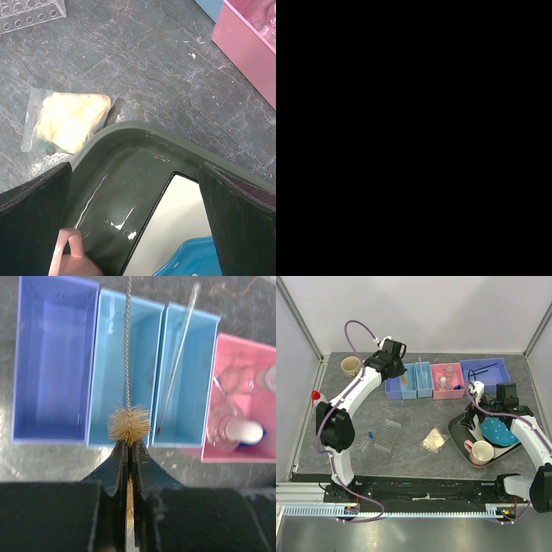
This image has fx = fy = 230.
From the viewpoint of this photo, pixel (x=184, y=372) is 34.6 cm away.
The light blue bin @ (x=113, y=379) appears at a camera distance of 31.7 cm.
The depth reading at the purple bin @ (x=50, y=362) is 28.6 cm.
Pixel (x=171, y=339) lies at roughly 34.1 cm from the camera.
